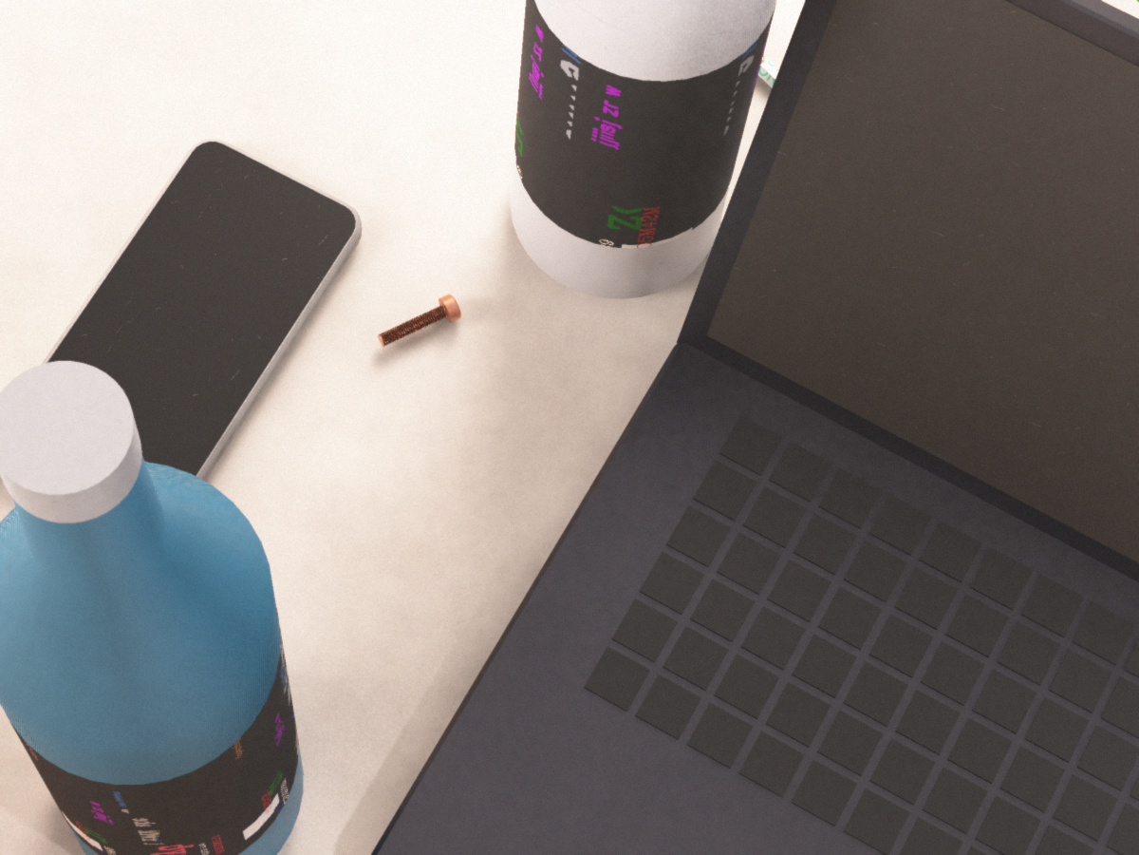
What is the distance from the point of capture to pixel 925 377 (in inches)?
31.30

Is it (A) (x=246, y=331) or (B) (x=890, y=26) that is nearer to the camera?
(B) (x=890, y=26)

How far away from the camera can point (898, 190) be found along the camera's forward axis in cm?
74.7

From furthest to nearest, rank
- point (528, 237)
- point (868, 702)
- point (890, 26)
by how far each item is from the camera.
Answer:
point (528, 237), point (868, 702), point (890, 26)

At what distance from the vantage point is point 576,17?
70.2 centimetres

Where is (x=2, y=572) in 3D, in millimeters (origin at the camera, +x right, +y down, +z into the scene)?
(-135, 35, 578)

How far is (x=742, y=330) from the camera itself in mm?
820

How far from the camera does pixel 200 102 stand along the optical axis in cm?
87.6

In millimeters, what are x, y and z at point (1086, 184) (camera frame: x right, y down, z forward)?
(152, -71, 713)

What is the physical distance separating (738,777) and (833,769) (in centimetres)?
3.1

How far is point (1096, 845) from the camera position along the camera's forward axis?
77.8 cm

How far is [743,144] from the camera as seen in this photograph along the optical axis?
88.2cm

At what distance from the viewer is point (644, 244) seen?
2.681ft

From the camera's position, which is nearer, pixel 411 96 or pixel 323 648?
pixel 323 648

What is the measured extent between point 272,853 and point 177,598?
0.219 m

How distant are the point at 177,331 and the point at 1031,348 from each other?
11.34 inches

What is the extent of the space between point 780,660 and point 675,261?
0.475 feet
